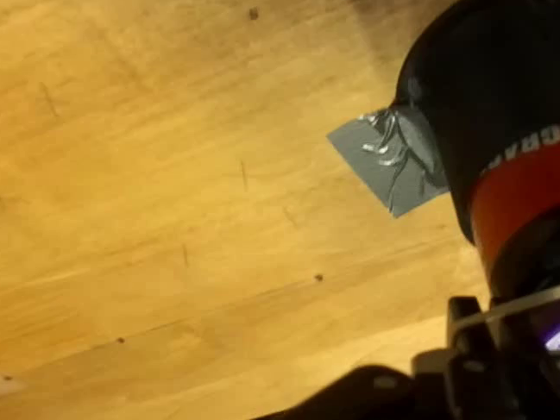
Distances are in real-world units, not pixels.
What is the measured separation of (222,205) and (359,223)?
2.92 inches

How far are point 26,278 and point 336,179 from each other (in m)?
0.18

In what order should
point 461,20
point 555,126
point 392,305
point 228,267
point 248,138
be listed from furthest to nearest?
1. point 392,305
2. point 228,267
3. point 248,138
4. point 461,20
5. point 555,126

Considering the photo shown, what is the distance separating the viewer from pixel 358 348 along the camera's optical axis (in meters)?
0.45

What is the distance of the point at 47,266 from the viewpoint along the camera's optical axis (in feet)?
1.19

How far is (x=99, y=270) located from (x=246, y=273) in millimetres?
80

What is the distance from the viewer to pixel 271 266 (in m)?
0.37

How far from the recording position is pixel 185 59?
26.3cm

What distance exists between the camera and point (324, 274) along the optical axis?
1.245ft

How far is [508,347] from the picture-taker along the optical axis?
0.15 metres

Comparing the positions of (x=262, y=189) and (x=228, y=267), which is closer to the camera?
(x=262, y=189)

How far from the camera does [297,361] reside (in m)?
0.46

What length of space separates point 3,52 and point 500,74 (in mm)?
185

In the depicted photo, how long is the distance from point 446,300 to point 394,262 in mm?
61

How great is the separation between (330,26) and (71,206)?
15.8cm

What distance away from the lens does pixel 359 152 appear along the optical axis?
0.30 m

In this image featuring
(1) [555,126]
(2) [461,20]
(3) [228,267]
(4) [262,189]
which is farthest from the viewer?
(3) [228,267]

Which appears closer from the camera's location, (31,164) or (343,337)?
(31,164)

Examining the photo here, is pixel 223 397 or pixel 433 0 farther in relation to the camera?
pixel 223 397

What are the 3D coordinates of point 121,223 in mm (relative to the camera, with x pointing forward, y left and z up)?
(337, 79, -8)

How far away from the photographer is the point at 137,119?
0.29 meters

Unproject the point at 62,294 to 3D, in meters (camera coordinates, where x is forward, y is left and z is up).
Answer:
(0.382, 0.123, -0.049)

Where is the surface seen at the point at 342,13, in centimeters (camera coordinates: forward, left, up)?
(24.8, -2.4, 7.5)
